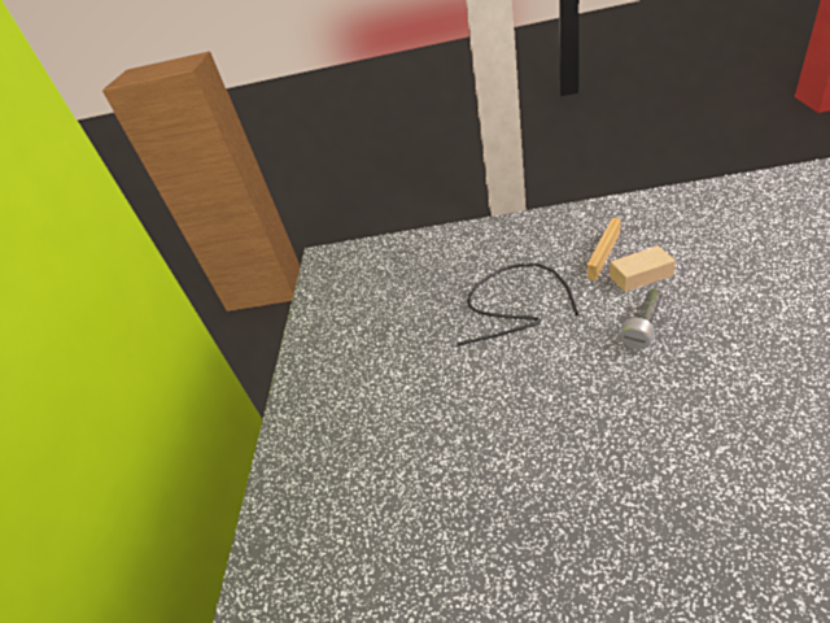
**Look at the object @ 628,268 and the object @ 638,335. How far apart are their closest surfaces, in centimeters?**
2.5 centimetres

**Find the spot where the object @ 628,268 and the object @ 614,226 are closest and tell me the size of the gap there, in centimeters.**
1.2 centimetres

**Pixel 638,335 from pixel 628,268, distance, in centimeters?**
10.6 centimetres

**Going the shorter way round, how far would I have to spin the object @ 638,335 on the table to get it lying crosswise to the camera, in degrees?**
57°

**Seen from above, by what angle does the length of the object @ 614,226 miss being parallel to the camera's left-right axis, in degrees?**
59°

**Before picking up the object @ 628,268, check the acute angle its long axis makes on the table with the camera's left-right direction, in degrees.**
16°

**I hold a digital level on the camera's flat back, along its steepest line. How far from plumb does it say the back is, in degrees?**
41°

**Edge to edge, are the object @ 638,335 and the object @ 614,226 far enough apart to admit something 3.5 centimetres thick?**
yes

